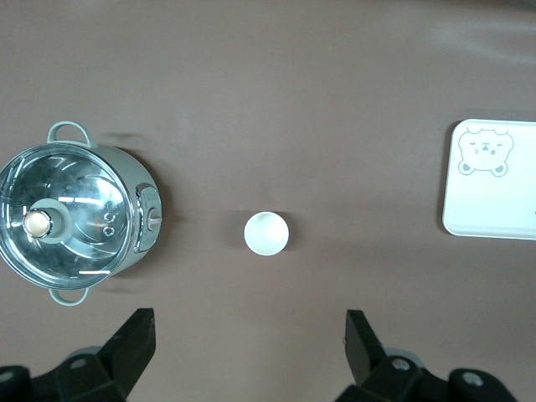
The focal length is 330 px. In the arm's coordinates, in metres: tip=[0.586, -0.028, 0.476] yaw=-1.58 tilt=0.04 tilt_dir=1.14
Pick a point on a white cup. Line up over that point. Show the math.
White cup: pixel (266, 229)
Going straight down, the gripper lands at: (273, 223)
Gap right in the picture ≈ -0.013 m
Gap up in the picture ≈ -0.010 m
Picture right, in the arm's axes = (cos(yaw), sin(yaw)) = (cos(-1.58), sin(-1.58)) = (-0.009, -1.000)
Picture up, in the arm's axes = (-sin(yaw), cos(yaw)) = (1.000, -0.009)
Move = gap right · picture right + gap up · picture up = -0.013 · (-0.009, -1.000) + (-0.010) · (1.000, -0.009) = (-0.010, 0.013) m
Goal = tip + move = (0.586, -0.028) + (-0.010, 0.013) = (0.576, -0.015) m
Distance to move = √((-0.010)² + 0.013²) = 0.016 m
Lined up before moving (within 0.02 m)? 0.016 < 0.02, so yes
